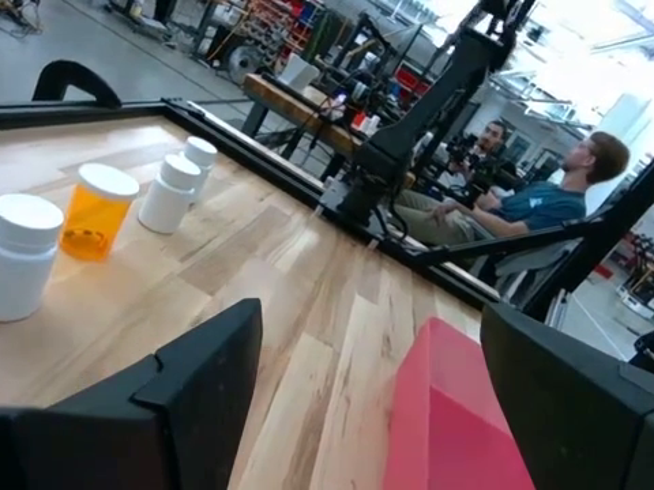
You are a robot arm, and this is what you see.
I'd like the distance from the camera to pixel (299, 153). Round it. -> 2.3 meters
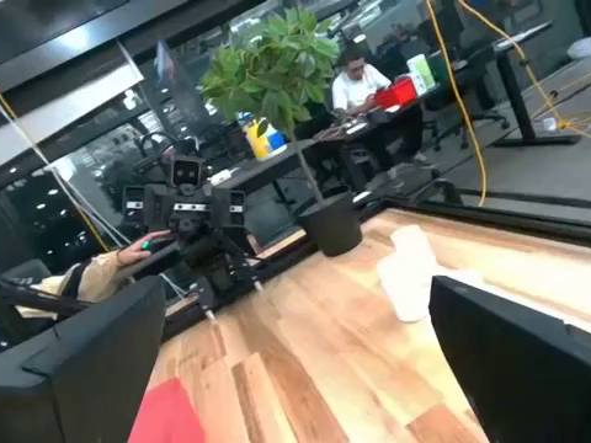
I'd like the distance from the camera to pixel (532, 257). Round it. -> 0.5 meters
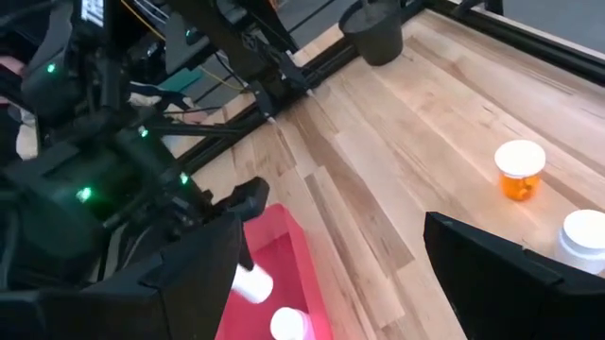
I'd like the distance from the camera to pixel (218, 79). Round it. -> 3.0 meters
